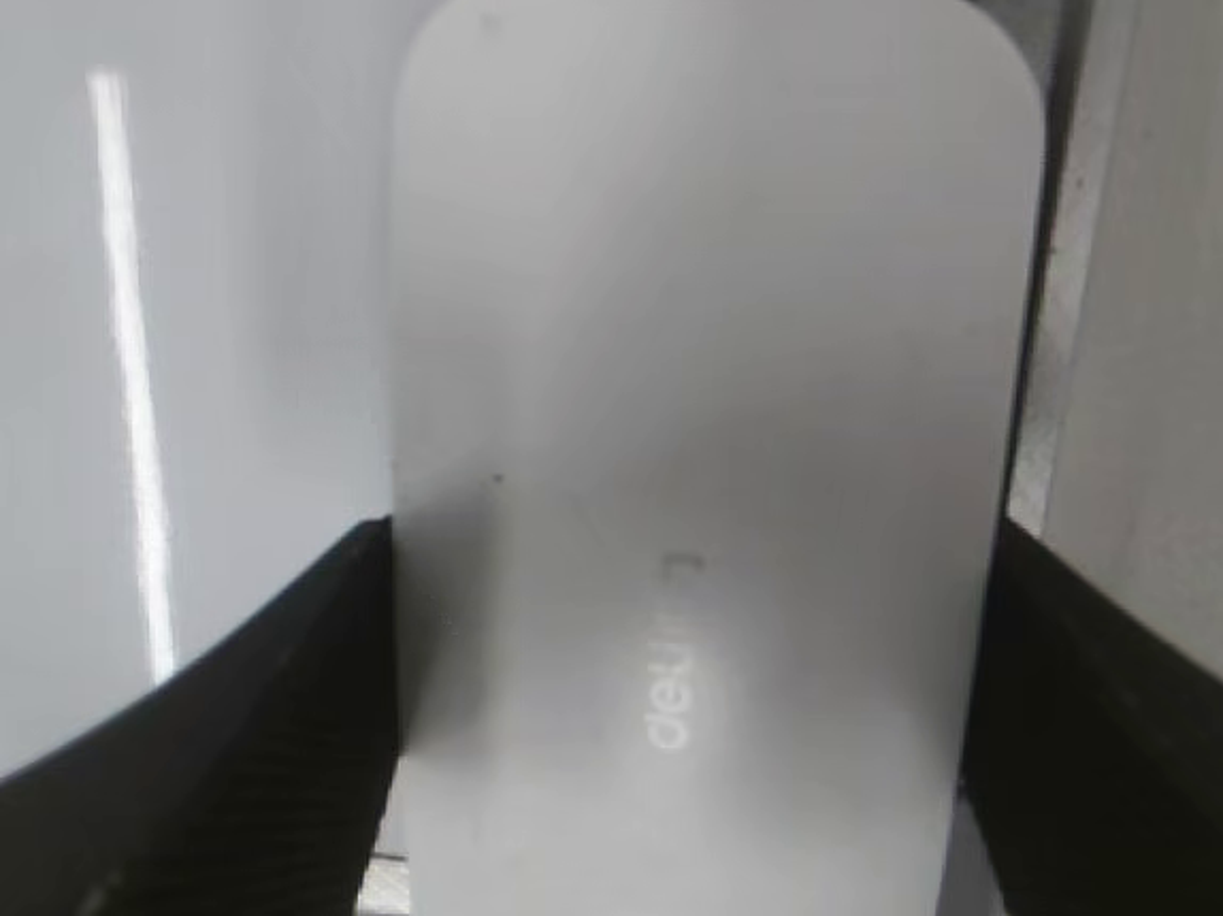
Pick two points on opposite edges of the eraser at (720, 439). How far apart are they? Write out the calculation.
Physical size ≈ 5.8 cm
Endpoints: (395, 439), (1004, 439)
Size in pixels = 1004 − 395 = 609 px
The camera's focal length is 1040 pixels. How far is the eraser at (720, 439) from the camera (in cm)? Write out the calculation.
Distance from the camera = focal length × physical size ÷ size in pixels = 1040 × 5.8 ÷ 609 = 9.9 cm
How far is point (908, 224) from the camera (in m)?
0.09
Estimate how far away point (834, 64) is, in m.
0.09
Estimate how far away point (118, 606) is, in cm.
15.4
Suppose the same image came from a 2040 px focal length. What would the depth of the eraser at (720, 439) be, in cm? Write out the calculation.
Distance from the camera = focal length × physical size ÷ size in pixels = 2040 × 5.8 ÷ 609 = 19.4 cm
